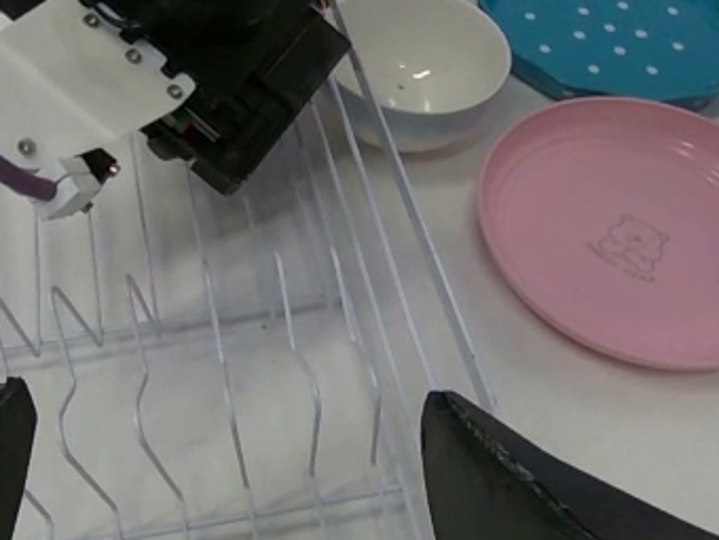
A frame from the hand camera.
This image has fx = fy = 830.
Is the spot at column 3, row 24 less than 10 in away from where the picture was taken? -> no
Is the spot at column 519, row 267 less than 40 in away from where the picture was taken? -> yes
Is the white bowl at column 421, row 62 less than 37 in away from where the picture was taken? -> yes
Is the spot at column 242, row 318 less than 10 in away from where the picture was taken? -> no
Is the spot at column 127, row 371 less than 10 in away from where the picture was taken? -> no
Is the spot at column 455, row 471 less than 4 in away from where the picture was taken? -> no
